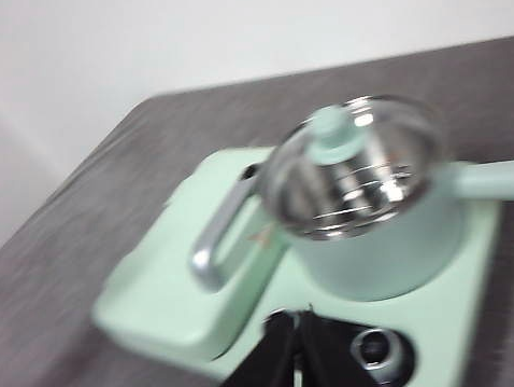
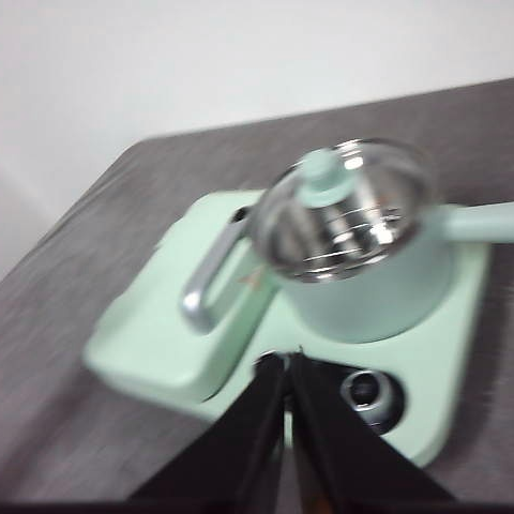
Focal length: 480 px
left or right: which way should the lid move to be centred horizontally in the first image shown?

Left.

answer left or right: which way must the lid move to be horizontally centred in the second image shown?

Left.

